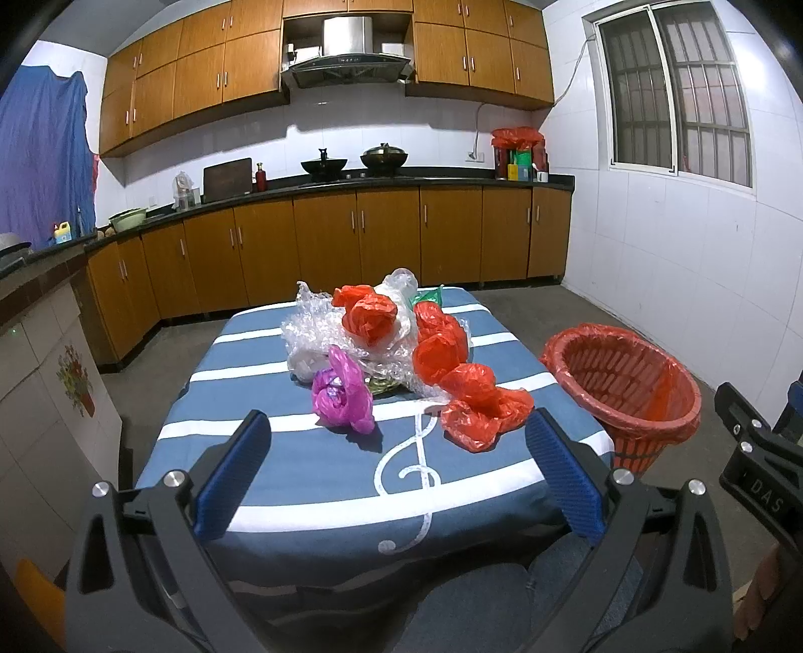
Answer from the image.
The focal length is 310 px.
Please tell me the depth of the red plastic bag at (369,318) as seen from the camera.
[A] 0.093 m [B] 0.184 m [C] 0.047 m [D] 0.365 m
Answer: D
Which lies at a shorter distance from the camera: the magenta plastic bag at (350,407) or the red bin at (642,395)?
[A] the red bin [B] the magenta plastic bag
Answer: B
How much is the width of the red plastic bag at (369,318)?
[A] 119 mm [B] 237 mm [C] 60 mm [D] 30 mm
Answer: C
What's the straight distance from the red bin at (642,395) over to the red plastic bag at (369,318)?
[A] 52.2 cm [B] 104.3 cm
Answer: A
